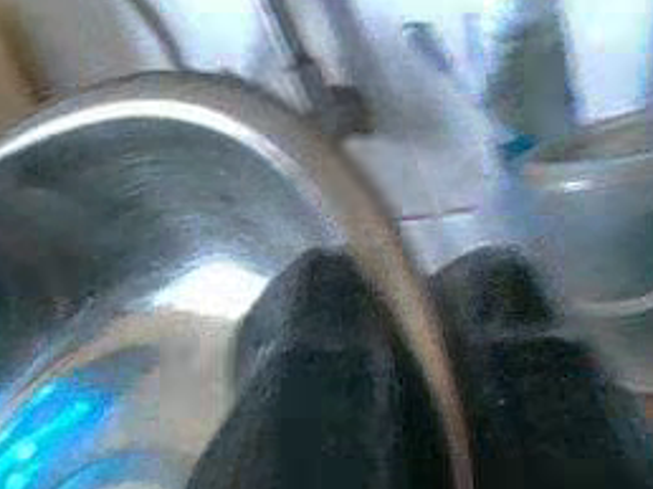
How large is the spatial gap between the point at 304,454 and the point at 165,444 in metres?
0.099

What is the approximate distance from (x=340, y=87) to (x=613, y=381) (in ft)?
1.640

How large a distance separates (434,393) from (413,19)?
469 mm

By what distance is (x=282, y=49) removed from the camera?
1.831ft

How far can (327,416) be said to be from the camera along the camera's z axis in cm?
6.8

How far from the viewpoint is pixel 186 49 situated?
66.6 cm

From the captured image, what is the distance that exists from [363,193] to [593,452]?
4.1cm

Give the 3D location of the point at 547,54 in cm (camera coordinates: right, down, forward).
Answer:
(8.8, -7.6, 41.1)

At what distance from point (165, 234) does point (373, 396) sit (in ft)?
0.310

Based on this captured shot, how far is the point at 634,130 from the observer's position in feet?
1.421

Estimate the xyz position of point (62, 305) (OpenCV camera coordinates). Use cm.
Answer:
(-4.6, 1.0, 17.6)

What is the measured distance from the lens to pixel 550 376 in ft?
0.240

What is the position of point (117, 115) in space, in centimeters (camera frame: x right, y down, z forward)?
(-2.9, -1.8, 14.2)

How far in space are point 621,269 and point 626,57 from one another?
128 millimetres

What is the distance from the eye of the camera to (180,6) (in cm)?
65.0

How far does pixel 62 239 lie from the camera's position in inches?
6.63

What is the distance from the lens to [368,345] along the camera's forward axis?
7.6 centimetres

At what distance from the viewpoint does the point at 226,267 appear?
6.13 inches
